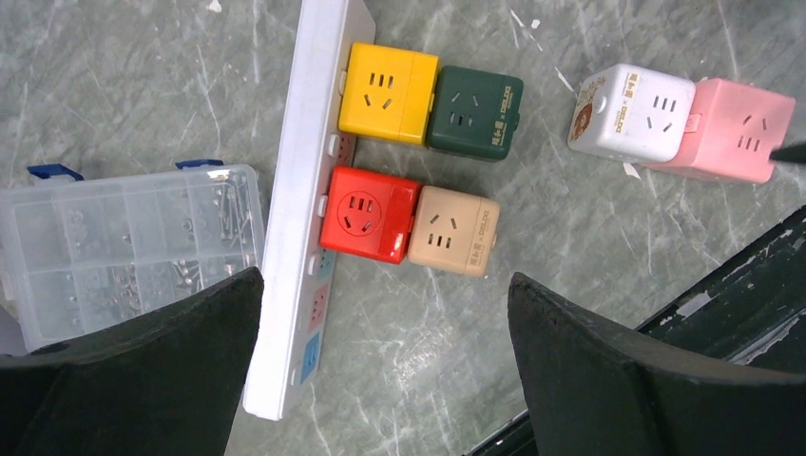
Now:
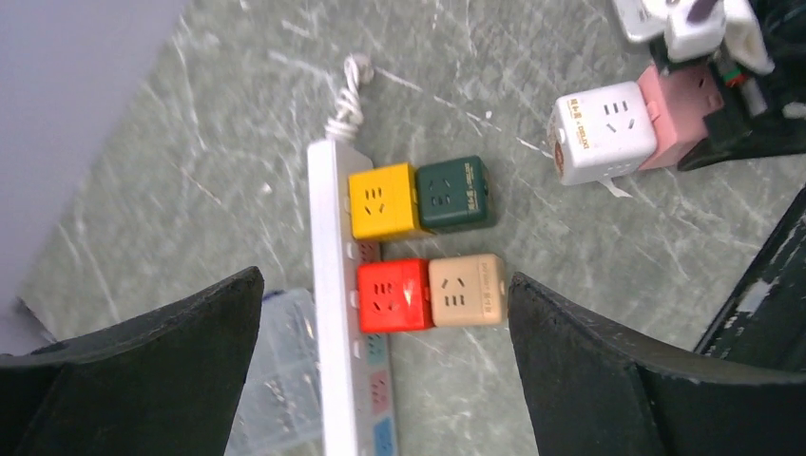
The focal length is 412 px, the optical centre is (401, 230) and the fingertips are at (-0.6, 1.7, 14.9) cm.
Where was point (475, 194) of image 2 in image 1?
[504, 127]
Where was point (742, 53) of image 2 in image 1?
out of view
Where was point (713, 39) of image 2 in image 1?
out of view
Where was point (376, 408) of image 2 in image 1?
[312, 324]
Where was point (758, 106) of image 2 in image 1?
out of view
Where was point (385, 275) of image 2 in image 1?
[368, 189]
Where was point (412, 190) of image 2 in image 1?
[432, 94]
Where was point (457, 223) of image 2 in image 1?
[469, 153]
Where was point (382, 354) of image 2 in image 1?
[329, 267]
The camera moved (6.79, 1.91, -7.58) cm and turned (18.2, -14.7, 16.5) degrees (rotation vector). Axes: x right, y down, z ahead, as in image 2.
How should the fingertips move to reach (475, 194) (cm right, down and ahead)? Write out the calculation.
In image 1: (504, 127)
Lens distortion: small
Corrected for the turn = (504, 127) rotated by (-18.2, 14.7, -16.5) degrees = (601, 214)
Shift in x = 601 − 475 = 126 px
Pixels from centre = 601 − 401 = 200 px
Depth = (focal length × move right − pixels from centre × move ahead) ÷ shift = (412 × 6.79 − 200 × (-7.58)) ÷ 126 = (2797.48 − (-1516)) ÷ 126 = 4313.48 ÷ 126 = 34.2 cm
Right of the camera = (x − centre x) × depth ÷ focal length = (475 − 401) × 34.2 ÷ 412 = 6.1 cm
Down from the camera = (y − centre y) × depth ÷ focal length = (194 − 230) × 34.2 ÷ 412 = -3.0 cm
Offset = (right, down, depth) − fingertips = (6.1, -3.0, 34.2) − (-0.6, 1.7, 14.9) = (6.7, -4.7, 19.3) cm
Between the fingers? no
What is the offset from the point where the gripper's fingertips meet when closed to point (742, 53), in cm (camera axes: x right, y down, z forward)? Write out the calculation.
In image 1: out of view, so can't triangulate
Depth ≈ 19.7 cm
Right of the camera ≈ 16.5 cm
Down from the camera ≈ -8.6 cm
Offset = (right, down, depth) − fingertips = (16.5, -8.6, 19.7) − (-0.6, 1.7, 14.9) = (17.1, -10.3, 4.8) cm
Between the fingers? no
